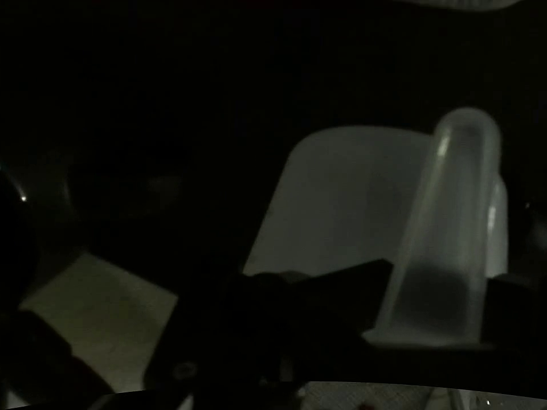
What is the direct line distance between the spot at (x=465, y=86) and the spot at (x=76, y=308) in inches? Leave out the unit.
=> 11.3
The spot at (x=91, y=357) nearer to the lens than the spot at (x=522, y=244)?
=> no
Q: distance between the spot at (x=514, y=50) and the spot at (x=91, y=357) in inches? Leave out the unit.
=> 13.6
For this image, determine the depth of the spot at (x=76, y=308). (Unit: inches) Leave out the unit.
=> 11.8
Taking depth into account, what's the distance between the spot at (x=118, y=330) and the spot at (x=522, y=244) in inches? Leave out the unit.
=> 11.1
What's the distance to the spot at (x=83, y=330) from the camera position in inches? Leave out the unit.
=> 12.2
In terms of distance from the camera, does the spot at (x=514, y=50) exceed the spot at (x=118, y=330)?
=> no
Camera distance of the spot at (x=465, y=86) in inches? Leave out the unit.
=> 8.7
